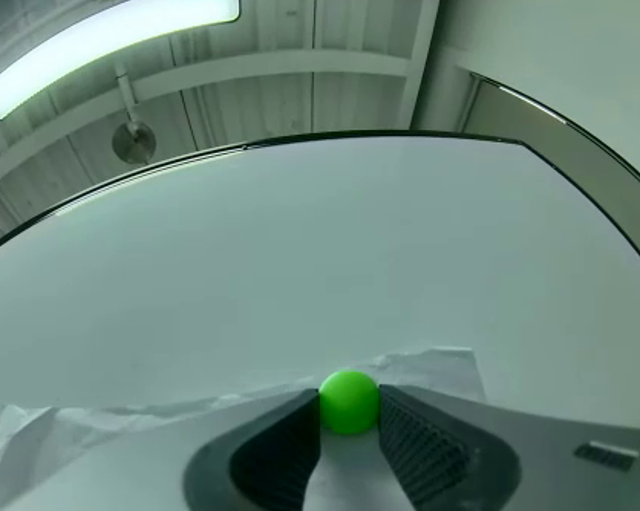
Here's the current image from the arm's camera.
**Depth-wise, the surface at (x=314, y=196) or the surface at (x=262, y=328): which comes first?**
the surface at (x=262, y=328)

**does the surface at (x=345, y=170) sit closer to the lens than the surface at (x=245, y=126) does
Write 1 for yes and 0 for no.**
1

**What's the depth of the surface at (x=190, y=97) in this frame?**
around 1.108m

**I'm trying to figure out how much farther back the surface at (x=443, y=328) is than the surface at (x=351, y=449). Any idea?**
around 0.040m

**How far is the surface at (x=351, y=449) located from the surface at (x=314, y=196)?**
around 0.194m

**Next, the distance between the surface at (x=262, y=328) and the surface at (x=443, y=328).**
around 0.112m

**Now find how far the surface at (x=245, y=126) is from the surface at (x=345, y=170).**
around 1.420m

